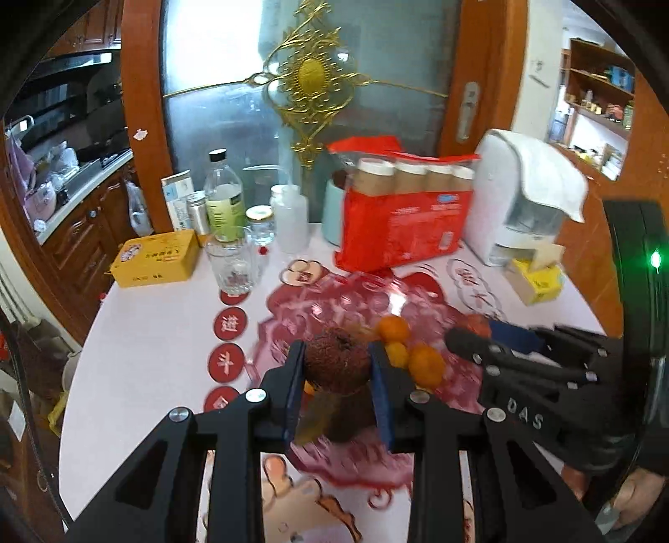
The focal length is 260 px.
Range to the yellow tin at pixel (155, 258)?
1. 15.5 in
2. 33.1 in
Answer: 1. 15.5 in
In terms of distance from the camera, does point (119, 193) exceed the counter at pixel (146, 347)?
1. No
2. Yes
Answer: 2. Yes
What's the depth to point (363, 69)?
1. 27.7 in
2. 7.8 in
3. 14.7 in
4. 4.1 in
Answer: 3. 14.7 in
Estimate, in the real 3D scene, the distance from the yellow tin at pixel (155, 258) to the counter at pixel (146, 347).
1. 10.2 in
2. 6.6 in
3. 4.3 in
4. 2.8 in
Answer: 2. 6.6 in
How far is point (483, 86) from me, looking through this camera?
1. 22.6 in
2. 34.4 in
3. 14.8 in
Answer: 3. 14.8 in
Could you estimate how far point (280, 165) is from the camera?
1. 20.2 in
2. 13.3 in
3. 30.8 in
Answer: 1. 20.2 in
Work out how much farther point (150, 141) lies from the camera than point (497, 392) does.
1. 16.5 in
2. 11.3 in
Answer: 2. 11.3 in
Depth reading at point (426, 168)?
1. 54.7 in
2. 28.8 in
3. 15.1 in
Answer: 3. 15.1 in
